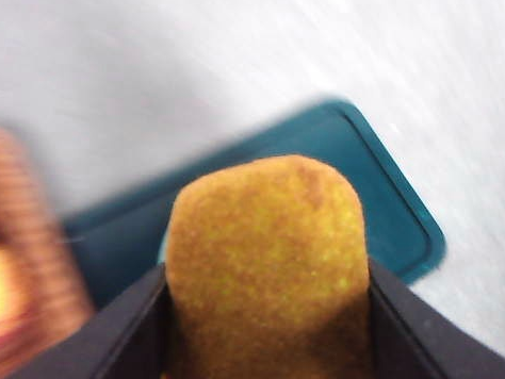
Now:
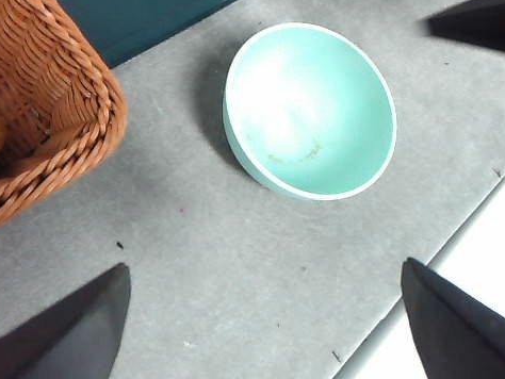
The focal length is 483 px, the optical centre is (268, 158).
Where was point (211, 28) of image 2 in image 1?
hidden
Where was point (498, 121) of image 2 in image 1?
out of view
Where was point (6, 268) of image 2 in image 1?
out of view
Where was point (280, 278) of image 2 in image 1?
out of view
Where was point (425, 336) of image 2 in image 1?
on the gripper
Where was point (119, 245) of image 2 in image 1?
out of view
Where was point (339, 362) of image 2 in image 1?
out of view
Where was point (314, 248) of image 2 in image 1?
out of view
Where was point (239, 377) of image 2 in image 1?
out of view
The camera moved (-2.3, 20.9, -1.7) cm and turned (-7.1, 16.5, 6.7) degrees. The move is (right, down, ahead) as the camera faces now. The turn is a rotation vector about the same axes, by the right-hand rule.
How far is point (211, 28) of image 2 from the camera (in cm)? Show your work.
Match in image 1: hidden, so can't triangulate
Depth ~ 36.1 cm
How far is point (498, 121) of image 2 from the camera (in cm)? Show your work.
Match in image 1: out of view, so can't triangulate
Depth ~ 44.3 cm
